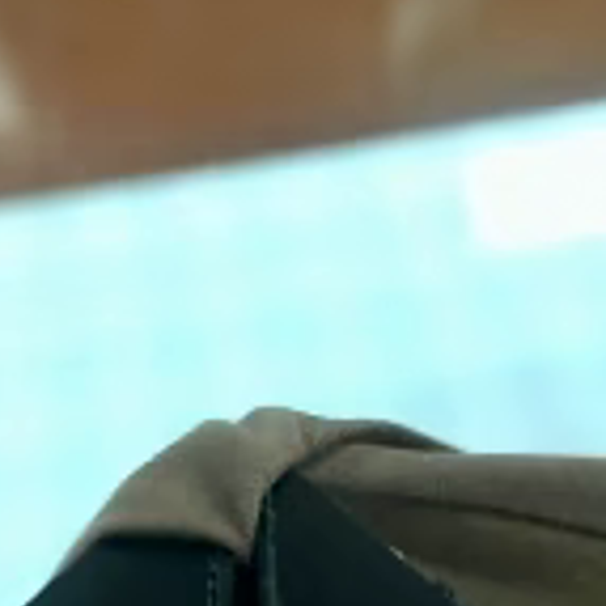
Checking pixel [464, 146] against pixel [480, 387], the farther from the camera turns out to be pixel [464, 146].
